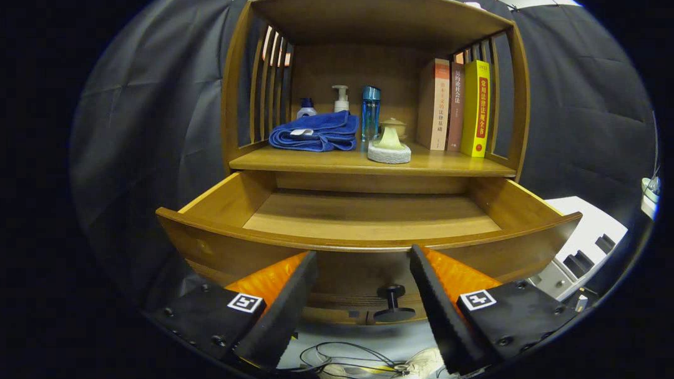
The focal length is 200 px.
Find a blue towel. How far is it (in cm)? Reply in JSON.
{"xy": [334, 126], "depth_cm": 42.5}
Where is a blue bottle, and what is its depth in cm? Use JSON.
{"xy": [371, 93], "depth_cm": 55.0}
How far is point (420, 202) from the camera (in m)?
0.46
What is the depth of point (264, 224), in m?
0.33
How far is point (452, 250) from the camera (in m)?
0.14
